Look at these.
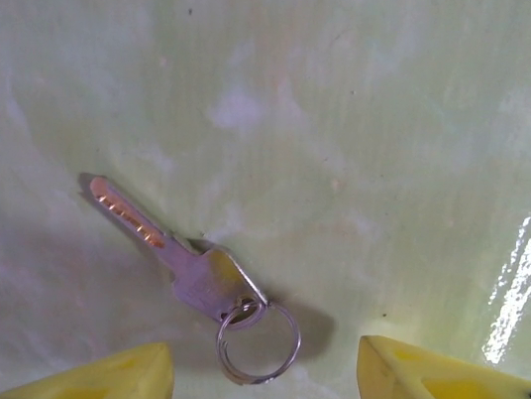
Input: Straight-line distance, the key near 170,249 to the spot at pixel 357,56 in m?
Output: That's roughly 0.061m.
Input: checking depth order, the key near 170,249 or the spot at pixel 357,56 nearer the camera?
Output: The spot at pixel 357,56 is nearer the lens.
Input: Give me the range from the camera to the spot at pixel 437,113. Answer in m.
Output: 0.067m, roughly.
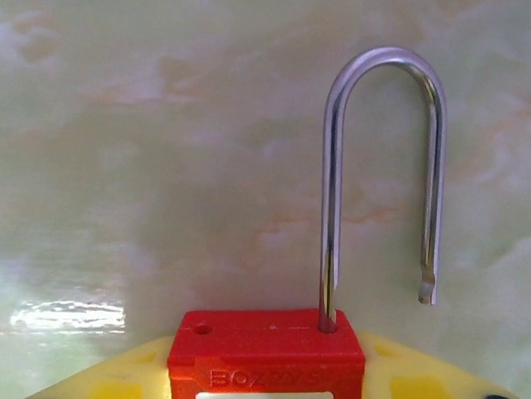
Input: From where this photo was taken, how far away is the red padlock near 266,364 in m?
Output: Maybe 0.068m.
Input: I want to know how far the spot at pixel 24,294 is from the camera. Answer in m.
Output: I'd estimate 0.089m.
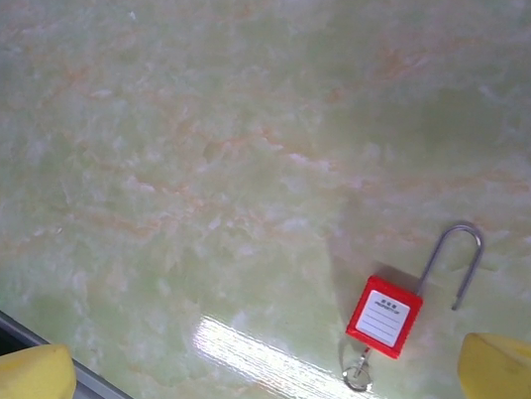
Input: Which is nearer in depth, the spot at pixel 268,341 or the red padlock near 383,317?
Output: The red padlock near 383,317, I think.
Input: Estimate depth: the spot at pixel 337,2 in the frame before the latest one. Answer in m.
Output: It's roughly 0.081m from the lens.
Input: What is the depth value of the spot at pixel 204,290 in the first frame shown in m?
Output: The depth is 0.098m.
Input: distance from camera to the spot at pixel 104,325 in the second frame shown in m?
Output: It's about 0.092m away.
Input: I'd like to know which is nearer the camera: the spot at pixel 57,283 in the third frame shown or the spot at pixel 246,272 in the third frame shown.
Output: The spot at pixel 246,272 in the third frame shown is closer.
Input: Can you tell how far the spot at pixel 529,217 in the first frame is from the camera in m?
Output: Maybe 0.072m.
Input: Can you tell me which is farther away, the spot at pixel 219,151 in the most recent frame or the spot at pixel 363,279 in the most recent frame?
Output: The spot at pixel 219,151 in the most recent frame is more distant.
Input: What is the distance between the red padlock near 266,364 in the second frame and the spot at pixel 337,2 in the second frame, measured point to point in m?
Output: Around 0.073m, point to point.
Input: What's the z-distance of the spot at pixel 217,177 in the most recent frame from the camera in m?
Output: That's 0.347m.
